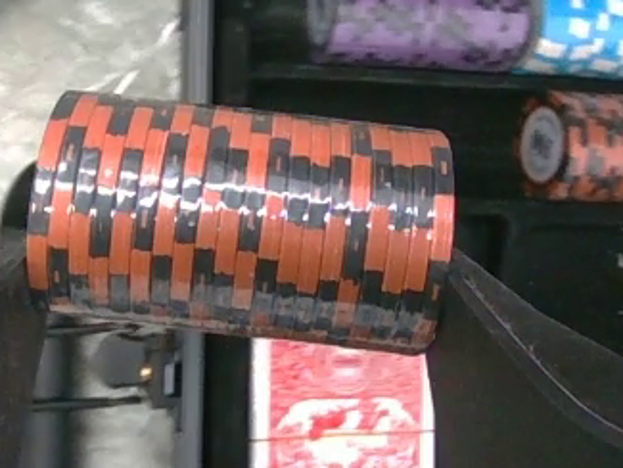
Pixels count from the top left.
1. What's the camera's distance to the spot at pixel (x=92, y=267)?
12.9 centimeters
2. What's the camera's distance to the spot at pixel (x=610, y=181)?
29.5 centimeters
3. What's the camera's distance to the spot at pixel (x=2, y=56)?
28.0 centimeters
4. What's the camera's distance to the spot at pixel (x=100, y=353)?
27.3 centimeters
5. What's the camera's distance to the spot at pixel (x=43, y=194)?
12.6 centimeters
6. What's the camera's distance to the spot at pixel (x=480, y=424)?
10.9 centimeters
7. Let me know the depth of the spot at pixel (x=23, y=263).
12.9 centimeters
8. distance from the spot at pixel (x=92, y=267) to the spot at pixel (x=2, y=56)?
18.1 centimeters
